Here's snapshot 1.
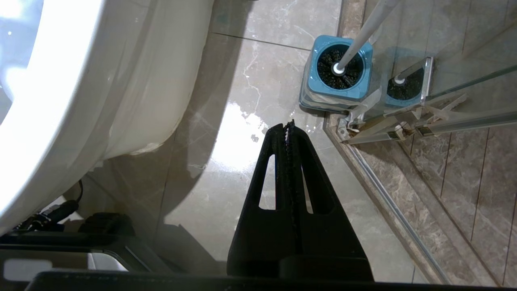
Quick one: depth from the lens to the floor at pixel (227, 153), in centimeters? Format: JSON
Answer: {"estimate_cm": 60.7}
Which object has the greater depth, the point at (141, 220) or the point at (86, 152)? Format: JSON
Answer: {"estimate": "point at (141, 220)"}
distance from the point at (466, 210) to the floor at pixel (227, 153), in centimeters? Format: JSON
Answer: {"estimate_cm": 53.3}
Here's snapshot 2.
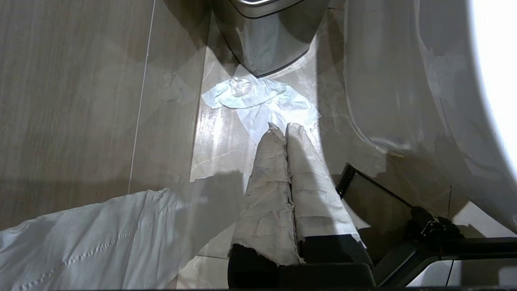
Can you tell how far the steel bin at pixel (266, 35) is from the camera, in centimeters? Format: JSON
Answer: {"estimate_cm": 41.8}
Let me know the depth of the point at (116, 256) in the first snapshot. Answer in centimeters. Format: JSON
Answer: {"estimate_cm": 37.3}
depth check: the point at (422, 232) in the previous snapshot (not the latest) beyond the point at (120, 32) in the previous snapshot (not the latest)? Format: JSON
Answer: {"estimate": true}
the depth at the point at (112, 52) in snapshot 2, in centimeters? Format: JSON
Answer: {"estimate_cm": 27.9}
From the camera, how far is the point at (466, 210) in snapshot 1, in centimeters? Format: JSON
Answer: {"estimate_cm": 55.0}
